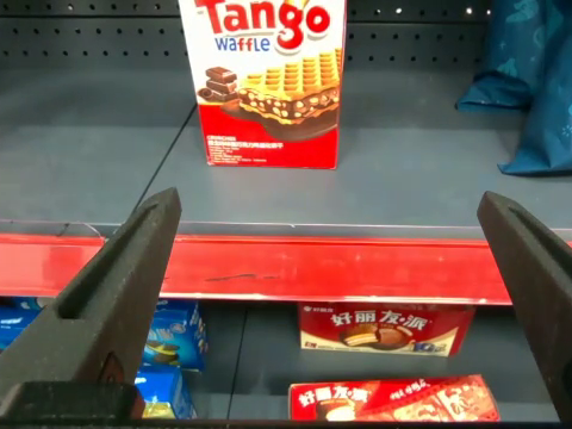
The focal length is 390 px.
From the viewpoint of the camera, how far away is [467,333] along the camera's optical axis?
0.639m

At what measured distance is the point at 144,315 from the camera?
0.317 ft

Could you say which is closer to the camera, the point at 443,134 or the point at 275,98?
the point at 275,98

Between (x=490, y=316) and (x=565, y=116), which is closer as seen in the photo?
(x=565, y=116)

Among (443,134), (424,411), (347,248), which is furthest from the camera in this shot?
(424,411)

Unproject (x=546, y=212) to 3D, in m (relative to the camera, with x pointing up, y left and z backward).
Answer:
(0.001, -0.168, -0.246)

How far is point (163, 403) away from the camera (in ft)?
1.432

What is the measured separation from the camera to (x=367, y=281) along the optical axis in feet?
0.791

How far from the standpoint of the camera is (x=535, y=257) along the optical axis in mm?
92

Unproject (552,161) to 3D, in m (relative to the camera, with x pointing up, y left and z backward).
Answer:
(0.037, -0.188, -0.268)

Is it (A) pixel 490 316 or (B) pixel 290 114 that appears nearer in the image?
(B) pixel 290 114

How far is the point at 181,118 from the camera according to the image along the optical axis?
1.186ft

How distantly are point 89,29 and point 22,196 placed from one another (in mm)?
265

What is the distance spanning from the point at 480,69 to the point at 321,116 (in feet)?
0.703

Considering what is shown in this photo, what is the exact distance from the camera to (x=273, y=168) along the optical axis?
28.7 cm

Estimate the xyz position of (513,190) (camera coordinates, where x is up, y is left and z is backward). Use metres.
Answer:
(0.017, -0.161, -0.271)

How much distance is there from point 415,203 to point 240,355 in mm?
455

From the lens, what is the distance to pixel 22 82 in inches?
17.36

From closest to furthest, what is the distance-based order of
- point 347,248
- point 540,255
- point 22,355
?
point 22,355 → point 540,255 → point 347,248

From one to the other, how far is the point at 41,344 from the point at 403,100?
15.03 inches

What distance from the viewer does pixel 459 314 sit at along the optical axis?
557 mm

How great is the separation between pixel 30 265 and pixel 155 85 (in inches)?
9.69

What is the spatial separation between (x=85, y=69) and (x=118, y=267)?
46.5cm
